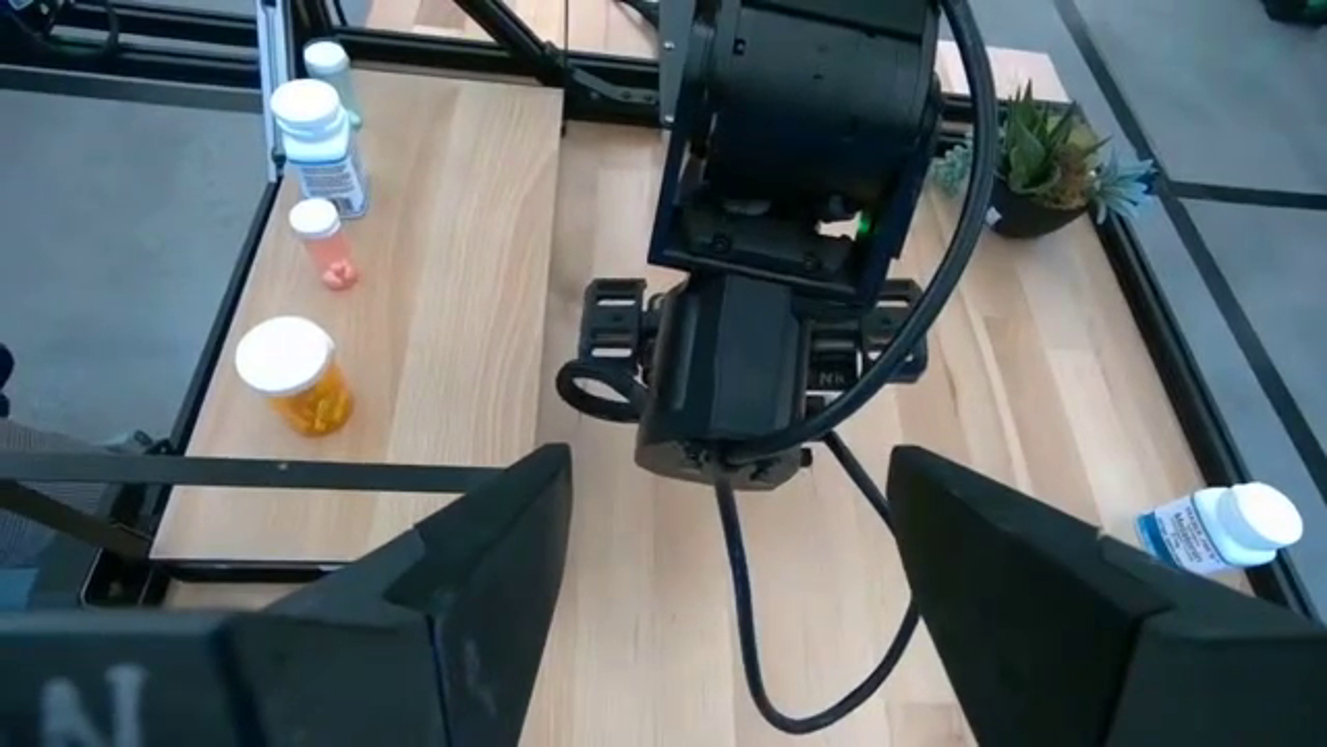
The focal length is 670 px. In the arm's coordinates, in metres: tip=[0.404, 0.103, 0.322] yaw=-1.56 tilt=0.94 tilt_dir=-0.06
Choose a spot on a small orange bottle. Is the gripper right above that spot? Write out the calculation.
Small orange bottle: pixel (287, 366)
Going straight down, the gripper lands at: (622, 705)
Error right in the image ≈ -0.185 m
Error up in the image ≈ 0.139 m
Image right, in the arm's axes = (cos(yaw), sin(yaw)) = (cos(-1.56), sin(-1.56)) = (0.011, -1.000)
Image up, in the arm's axes = (-sin(yaw), cos(yaw)) = (1.000, 0.011)
Move = error right × image right + error up × image up = -0.185 × (0.011, -1.000) + 0.139 × (1.000, 0.011) = (0.137, 0.187) m
New position = tip + move = (0.404, 0.103) + (0.137, 0.187) = (0.541, 0.290) m
Length of the move = √(0.137² + 0.187²) = 0.232 m
Lined up (within 0.02 m)? 0.232 ≥ 0.02, so no
